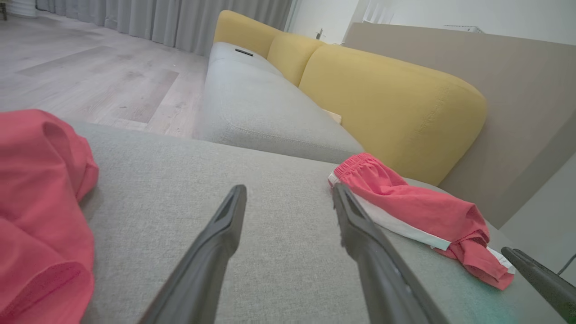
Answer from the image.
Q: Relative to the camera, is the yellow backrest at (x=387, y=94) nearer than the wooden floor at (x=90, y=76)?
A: Yes.
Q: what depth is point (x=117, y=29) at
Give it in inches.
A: ~110.2in.
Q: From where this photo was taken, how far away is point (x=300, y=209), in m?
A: ~0.299m.
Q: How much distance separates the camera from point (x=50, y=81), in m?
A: ~1.116m.
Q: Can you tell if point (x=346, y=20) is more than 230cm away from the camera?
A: No.
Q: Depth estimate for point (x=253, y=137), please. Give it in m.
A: ~0.616m.
